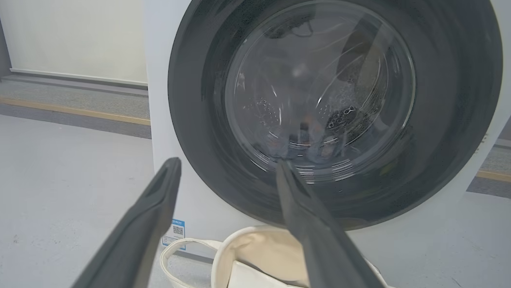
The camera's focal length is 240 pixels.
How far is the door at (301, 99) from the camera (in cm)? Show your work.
True span ≈ 48.9 cm
Edges: (168, 99), (498, 99)
Apparent span = 498 − 168 = 330 px
Distance = focal length × true span ÷ apparent span = 240 × 48.9 ÷ 330 = 35.6 cm
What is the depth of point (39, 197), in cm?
86.6
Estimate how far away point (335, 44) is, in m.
0.383
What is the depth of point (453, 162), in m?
0.361
